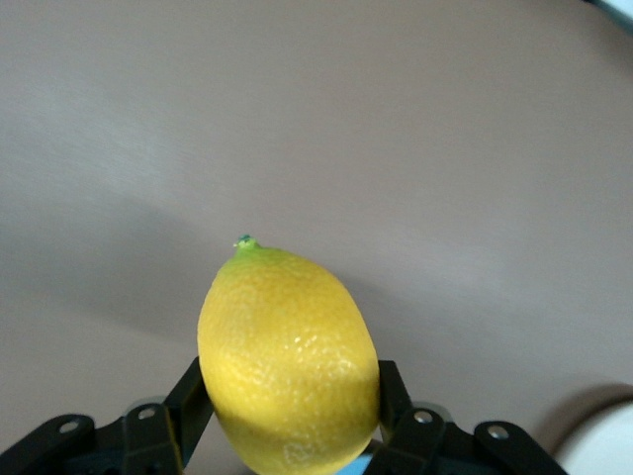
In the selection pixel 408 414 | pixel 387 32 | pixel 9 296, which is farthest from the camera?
pixel 387 32

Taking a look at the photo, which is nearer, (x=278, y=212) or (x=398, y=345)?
(x=278, y=212)

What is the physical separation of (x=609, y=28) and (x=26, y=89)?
0.43 m

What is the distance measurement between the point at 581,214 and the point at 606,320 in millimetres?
94

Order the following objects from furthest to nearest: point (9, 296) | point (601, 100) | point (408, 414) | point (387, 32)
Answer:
1. point (601, 100)
2. point (387, 32)
3. point (9, 296)
4. point (408, 414)

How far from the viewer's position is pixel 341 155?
27.2cm

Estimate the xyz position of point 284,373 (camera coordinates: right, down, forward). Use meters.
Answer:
(-0.011, 0.040, 0.116)

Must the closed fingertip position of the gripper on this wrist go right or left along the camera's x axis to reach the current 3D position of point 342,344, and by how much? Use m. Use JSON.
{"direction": "right", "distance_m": 0.018}

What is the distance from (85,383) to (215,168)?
164 millimetres

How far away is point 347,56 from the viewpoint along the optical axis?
0.27m

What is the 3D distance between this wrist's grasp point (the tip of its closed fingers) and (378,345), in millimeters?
132

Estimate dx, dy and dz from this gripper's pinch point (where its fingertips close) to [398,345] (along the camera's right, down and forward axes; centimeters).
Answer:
(6.9, 1.6, 12.3)

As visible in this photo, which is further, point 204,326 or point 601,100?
point 601,100

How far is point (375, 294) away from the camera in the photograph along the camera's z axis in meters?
0.28

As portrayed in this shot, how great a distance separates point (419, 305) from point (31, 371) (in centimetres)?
26.5

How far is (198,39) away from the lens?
0.823 ft

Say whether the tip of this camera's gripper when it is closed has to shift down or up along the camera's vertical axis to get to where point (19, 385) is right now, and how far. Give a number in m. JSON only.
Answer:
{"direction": "down", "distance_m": 0.028}

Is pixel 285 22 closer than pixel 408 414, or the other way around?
pixel 408 414

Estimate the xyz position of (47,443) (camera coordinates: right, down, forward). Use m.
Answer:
(-0.070, 0.052, 0.098)

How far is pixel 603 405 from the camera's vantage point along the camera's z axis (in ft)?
1.06

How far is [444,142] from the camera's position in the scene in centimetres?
28.6

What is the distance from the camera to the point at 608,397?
1.066 ft

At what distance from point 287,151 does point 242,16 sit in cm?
9.4

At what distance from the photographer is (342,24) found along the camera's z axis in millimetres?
268

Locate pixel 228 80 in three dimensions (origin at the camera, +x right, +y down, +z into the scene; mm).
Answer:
(-61, -108, 255)

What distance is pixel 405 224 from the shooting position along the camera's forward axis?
28.3cm

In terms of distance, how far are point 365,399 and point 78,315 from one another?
8.16 inches
